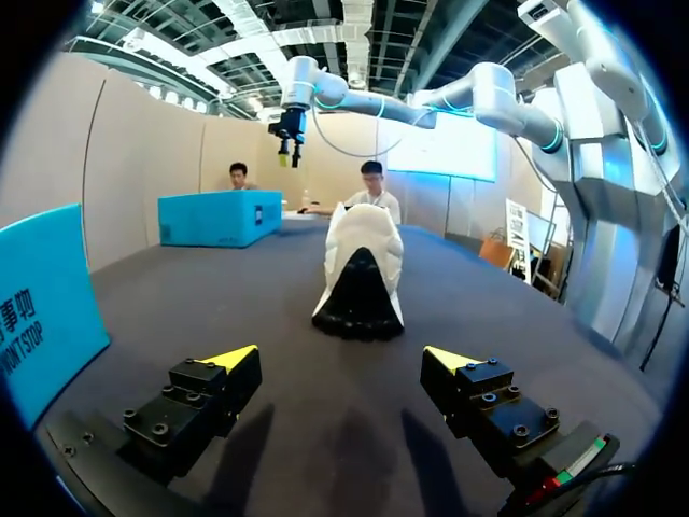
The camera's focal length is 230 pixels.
**I need to know which is nearer the camera, the spot at x=245, y=302 or the beige shoe located at x=357, y=269.**
The beige shoe located at x=357, y=269 is closest.

**I need to know which is nearer the camera, the spot at x=479, y=246 or the spot at x=245, y=379.**
The spot at x=245, y=379 is closest.

**I need to know which is nearer the camera, the spot at x=319, y=293 or the spot at x=382, y=446.**
The spot at x=382, y=446 is closest.

